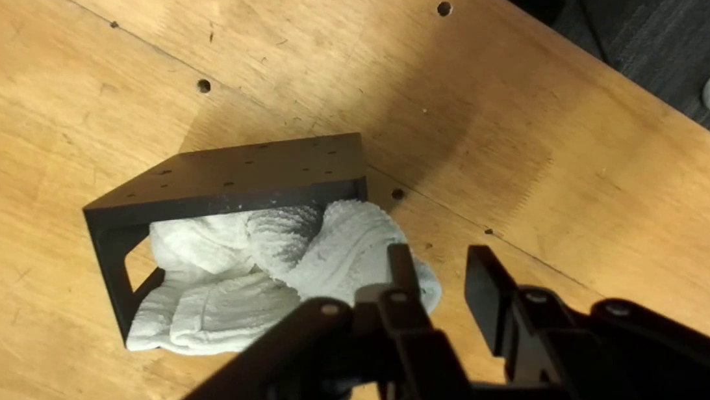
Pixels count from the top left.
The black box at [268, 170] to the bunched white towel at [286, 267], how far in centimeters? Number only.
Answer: 5.8
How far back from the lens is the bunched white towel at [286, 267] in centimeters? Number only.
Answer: 22.3
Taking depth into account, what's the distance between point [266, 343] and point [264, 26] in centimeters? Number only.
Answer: 26.8
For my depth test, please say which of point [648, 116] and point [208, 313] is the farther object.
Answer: point [648, 116]
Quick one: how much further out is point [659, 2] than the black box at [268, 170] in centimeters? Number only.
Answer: 89.0
